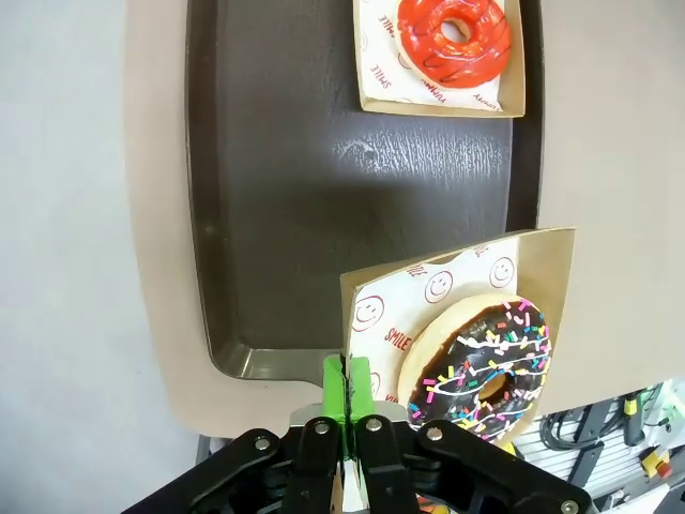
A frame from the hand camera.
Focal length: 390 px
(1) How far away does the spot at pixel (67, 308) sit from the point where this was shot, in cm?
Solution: 122.9
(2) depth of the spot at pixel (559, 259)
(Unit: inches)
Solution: 7.2
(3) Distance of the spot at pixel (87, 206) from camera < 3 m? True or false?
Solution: true
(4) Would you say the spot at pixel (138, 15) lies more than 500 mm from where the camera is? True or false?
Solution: false
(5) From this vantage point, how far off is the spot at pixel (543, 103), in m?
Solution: 0.272
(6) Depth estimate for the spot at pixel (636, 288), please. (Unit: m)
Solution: 0.365
